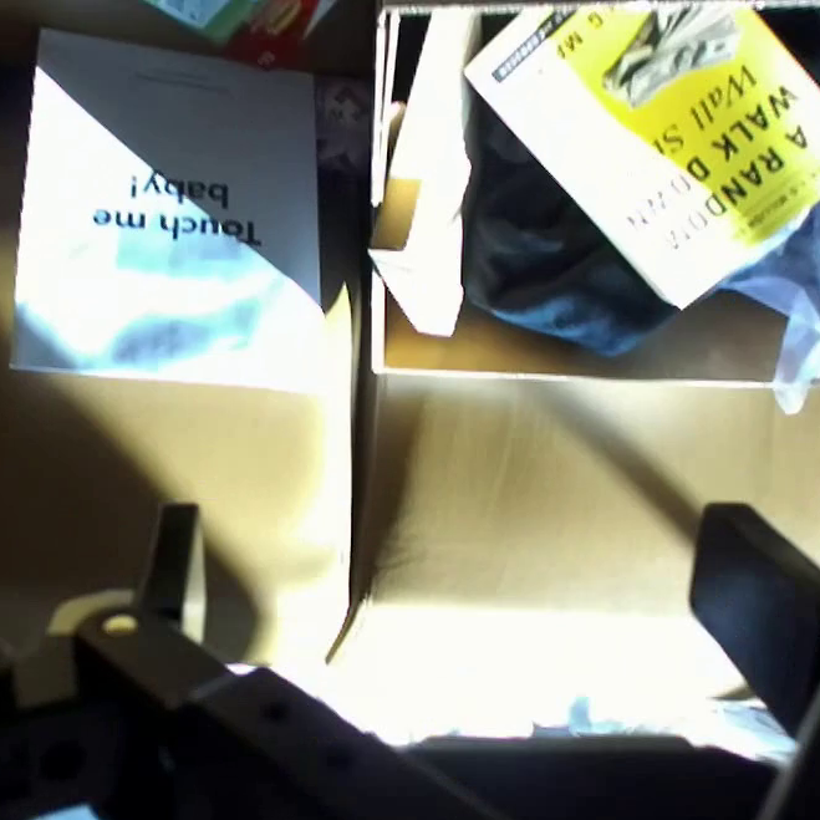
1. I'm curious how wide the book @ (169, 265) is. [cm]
22.7 centimeters
